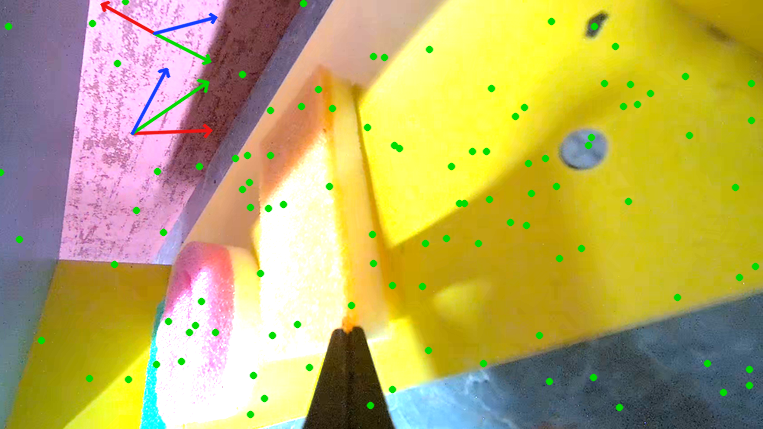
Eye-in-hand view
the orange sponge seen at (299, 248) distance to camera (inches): 5.2
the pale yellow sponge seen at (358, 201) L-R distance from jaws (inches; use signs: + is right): +0.3
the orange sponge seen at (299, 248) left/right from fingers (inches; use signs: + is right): -0.7
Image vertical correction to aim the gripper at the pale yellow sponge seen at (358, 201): up
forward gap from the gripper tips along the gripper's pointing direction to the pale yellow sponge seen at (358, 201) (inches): 1.9
